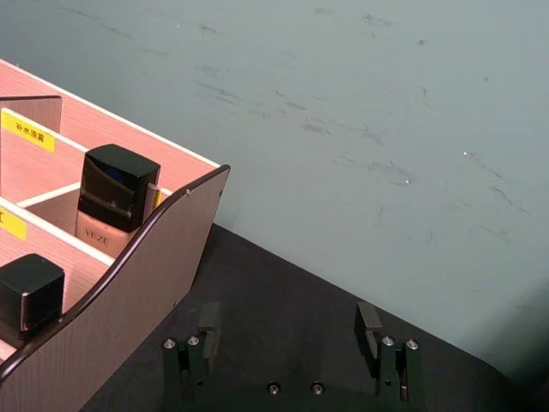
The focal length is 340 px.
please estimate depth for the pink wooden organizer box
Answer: approx. 18.6 centimeters
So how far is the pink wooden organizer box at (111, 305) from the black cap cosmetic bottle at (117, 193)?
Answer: approx. 6.4 centimeters
